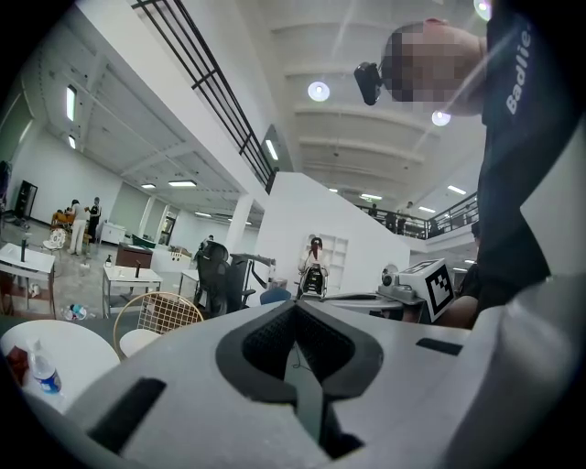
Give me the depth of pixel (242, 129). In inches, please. 91.7 in
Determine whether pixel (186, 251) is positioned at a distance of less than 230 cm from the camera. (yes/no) no
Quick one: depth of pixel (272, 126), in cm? 362.9 cm
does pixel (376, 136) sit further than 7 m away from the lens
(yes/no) no
